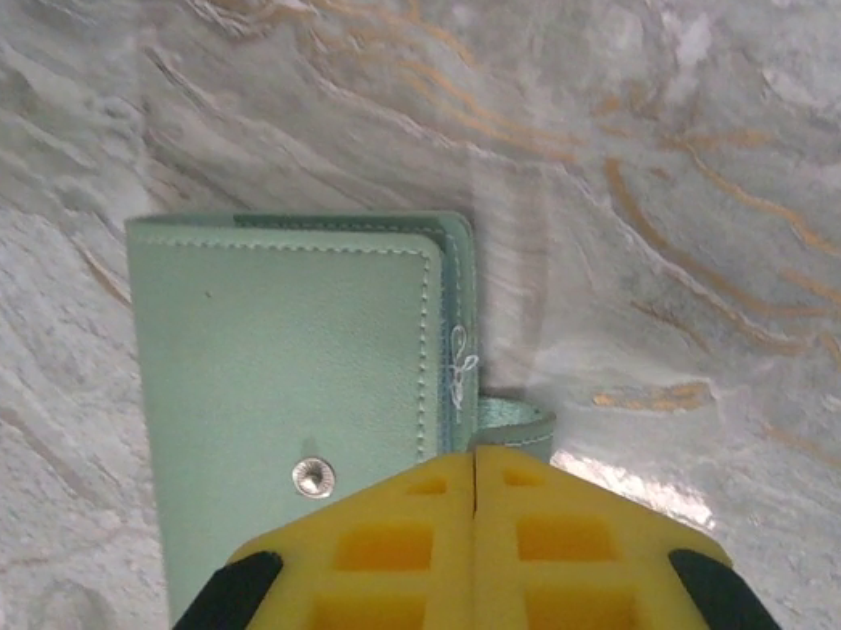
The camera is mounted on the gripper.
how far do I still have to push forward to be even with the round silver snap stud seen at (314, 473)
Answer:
1.2 inches.
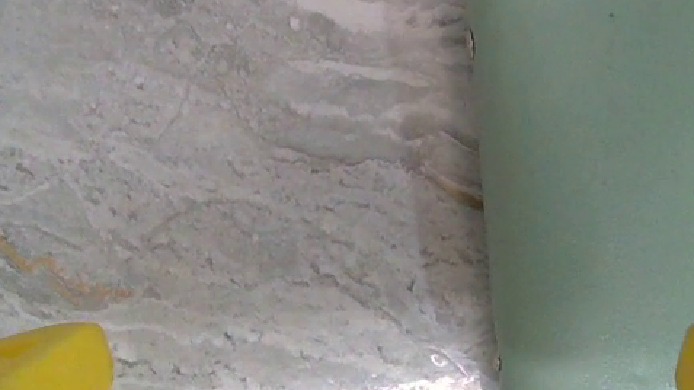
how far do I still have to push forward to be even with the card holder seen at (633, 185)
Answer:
1.5 inches.
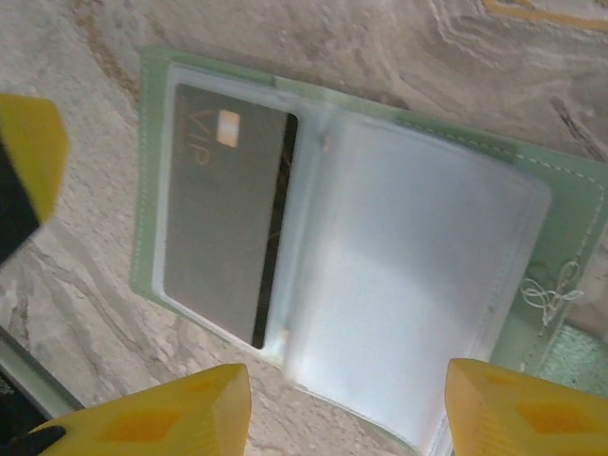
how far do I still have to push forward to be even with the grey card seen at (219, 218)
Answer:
3.1 inches.
